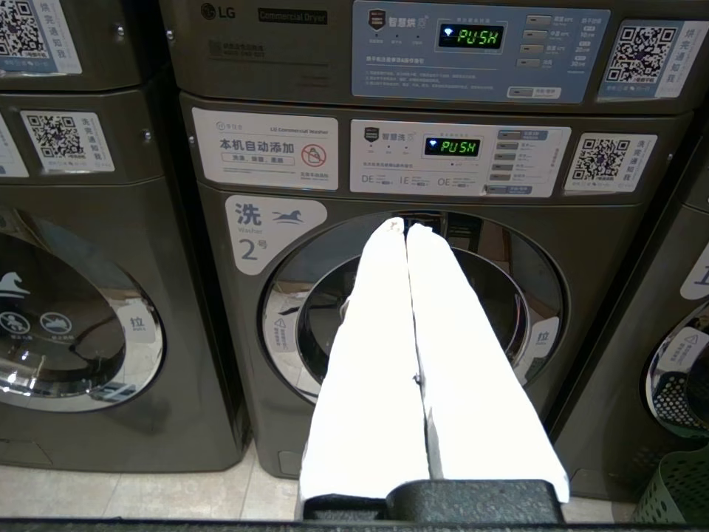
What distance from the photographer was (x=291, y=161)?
0.659 metres

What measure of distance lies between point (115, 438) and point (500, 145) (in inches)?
42.43

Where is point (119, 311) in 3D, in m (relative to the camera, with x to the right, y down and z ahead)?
(-0.420, 0.081, 0.875)

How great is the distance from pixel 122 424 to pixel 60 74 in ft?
2.637

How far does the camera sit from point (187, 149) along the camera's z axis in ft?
2.455

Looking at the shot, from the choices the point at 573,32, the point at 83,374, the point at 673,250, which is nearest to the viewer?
the point at 573,32

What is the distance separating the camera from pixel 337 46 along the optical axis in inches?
21.96

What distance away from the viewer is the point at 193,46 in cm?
57.4

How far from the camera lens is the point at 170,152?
2.353ft

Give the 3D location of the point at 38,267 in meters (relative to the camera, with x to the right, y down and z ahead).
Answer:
(-0.531, 0.003, 0.823)

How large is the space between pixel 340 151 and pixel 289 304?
309 mm

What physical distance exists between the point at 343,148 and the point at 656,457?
1.001 meters

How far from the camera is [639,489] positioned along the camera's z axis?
117.1 cm

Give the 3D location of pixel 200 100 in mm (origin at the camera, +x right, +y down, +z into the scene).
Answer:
(-194, -209, 619)

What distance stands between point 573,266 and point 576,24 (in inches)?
14.75

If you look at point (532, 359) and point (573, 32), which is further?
point (532, 359)

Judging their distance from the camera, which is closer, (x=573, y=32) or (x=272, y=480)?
(x=573, y=32)

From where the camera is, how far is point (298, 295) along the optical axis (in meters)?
0.832

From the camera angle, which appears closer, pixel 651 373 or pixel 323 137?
pixel 323 137

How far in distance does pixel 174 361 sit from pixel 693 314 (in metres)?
0.947

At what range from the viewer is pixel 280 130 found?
63.1 cm

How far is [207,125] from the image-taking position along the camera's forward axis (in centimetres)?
63.8

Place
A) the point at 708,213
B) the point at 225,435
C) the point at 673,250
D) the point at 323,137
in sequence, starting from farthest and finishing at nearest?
1. the point at 225,435
2. the point at 673,250
3. the point at 708,213
4. the point at 323,137
